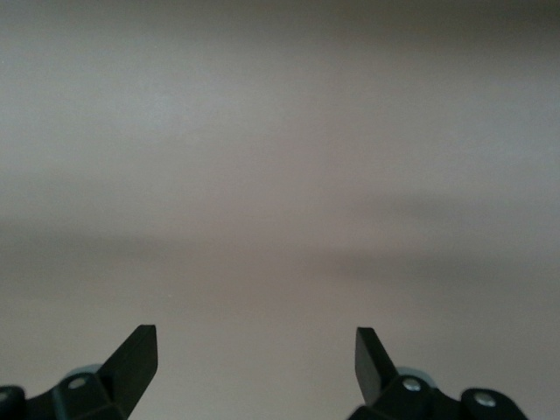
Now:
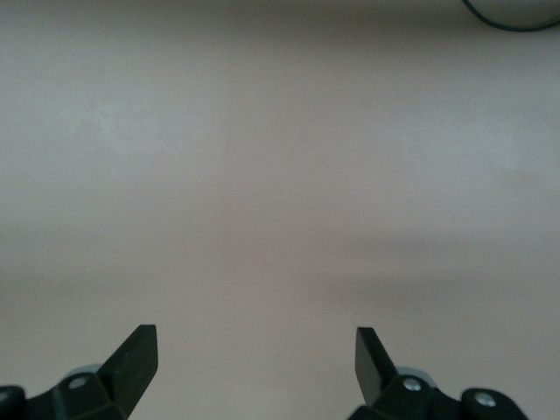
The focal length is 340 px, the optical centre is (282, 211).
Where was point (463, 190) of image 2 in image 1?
out of view
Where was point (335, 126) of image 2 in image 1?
[459, 145]
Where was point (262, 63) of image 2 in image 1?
[375, 69]
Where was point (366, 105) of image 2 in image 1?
[500, 119]
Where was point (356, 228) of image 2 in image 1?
[474, 265]
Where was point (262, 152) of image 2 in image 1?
[368, 175]
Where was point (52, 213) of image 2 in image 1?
[134, 236]
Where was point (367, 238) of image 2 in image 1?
[486, 276]
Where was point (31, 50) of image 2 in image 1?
[114, 59]
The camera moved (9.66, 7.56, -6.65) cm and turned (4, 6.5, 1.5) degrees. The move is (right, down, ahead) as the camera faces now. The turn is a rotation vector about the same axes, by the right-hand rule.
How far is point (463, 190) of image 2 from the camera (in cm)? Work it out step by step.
Same point in image 1: out of view, so can't triangulate
Depth by eye ≈ 57.0 cm
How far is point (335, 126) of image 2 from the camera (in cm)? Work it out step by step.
Same point in image 1: (459, 145)
Lens distortion: small
Without the rotation = (459, 145) rotated by (-4, -6.5, -1.5) degrees = (410, 168)
Parallax in x = 410 - 335 = 75 px
Pixels from centre = 410 - 282 = 128 px
Depth = (focal length * move right - pixels from centre * move ahead) / parallax = (340 * 9.66 - 128 * (-6.65)) / 75 = (3284.4 - (-851.2)) / 75 = 4135.6 / 75 = 55.1 cm
